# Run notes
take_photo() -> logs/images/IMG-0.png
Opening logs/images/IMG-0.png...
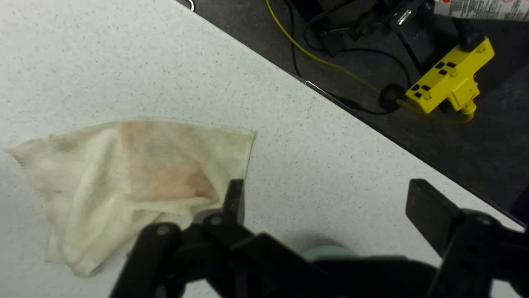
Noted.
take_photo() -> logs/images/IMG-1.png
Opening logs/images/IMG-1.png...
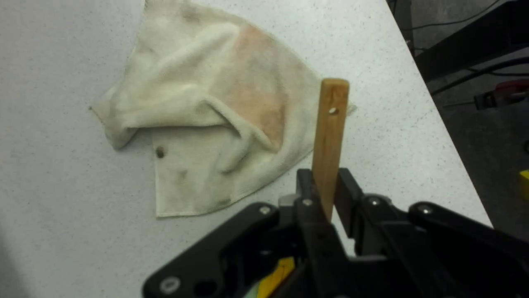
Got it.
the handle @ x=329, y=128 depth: 15.6 cm.
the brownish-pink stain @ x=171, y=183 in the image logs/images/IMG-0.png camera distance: 39.2 cm.
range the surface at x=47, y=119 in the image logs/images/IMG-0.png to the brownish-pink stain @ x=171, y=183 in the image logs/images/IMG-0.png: 15.9 cm.
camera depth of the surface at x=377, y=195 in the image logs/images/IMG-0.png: 43.1 cm.
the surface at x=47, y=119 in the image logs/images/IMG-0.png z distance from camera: 35.2 cm.
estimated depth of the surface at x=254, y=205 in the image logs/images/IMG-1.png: 12.3 cm.
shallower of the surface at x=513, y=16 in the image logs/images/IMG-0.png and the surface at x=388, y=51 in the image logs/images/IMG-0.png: The surface at x=513, y=16 in the image logs/images/IMG-0.png.
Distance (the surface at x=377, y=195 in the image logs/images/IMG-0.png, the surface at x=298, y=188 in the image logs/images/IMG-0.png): 11.5 cm.
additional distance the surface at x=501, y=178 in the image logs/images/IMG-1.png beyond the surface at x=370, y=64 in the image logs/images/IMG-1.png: 81.6 cm.
